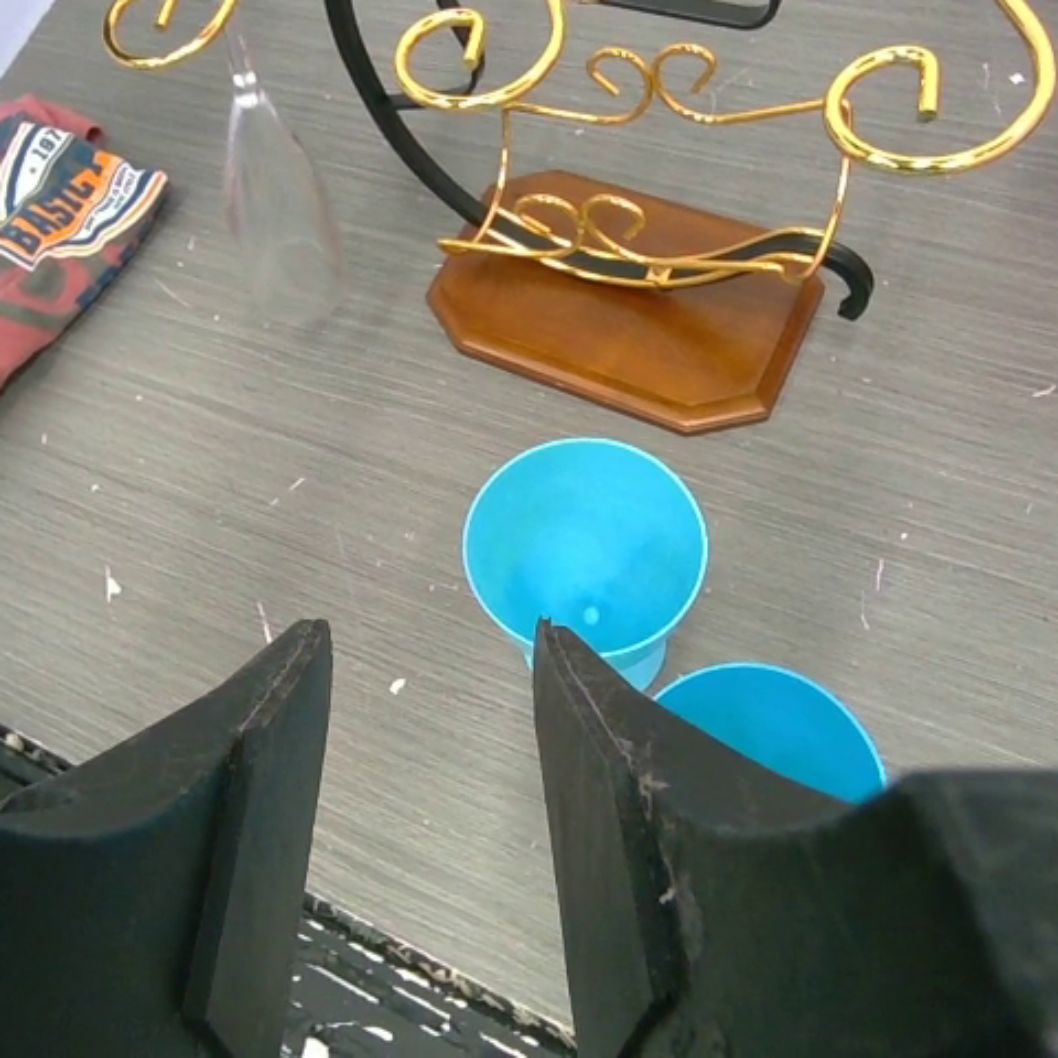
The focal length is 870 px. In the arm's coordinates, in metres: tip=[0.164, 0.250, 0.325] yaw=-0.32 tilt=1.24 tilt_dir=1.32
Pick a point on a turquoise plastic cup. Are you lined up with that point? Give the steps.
Turquoise plastic cup: at (583, 534)
Where the gripper would land if lowered vertically: (562, 787)
Offset right in the image ≈ 0.020 m
Offset up in the image ≈ 0.098 m
Image right, in the arm's axes = (cos(yaw), sin(yaw)) = (cos(-0.32), sin(-0.32)) = (0.949, -0.315)
Image up, in the arm's axes = (-sin(yaw), cos(yaw)) = (0.315, 0.949)
Move = offset right · image right + offset up · image up = 0.020 · (0.949, -0.315) + 0.098 · (0.315, 0.949) = (0.050, 0.087) m
Target = tip + move = (0.164, 0.250) + (0.050, 0.087) = (0.214, 0.337) m
Length of the move = √(0.050² + 0.087²) = 0.100 m
Lined up (within 0.02 m)? 0.100 ≥ 0.02, so no
